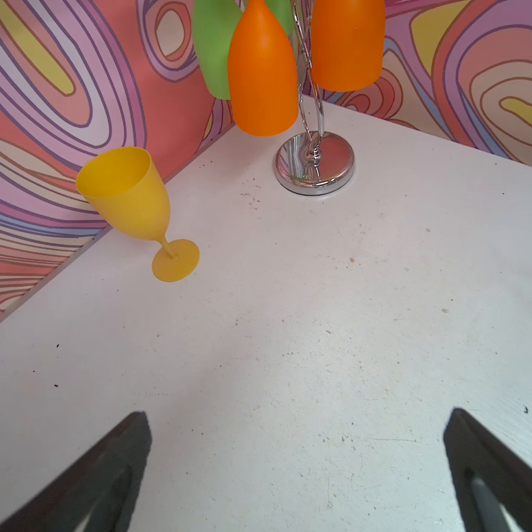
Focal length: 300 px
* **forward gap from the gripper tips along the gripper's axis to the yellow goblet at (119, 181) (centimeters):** 31.3
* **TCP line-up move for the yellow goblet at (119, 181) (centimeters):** 21.0 left / 0.4 up
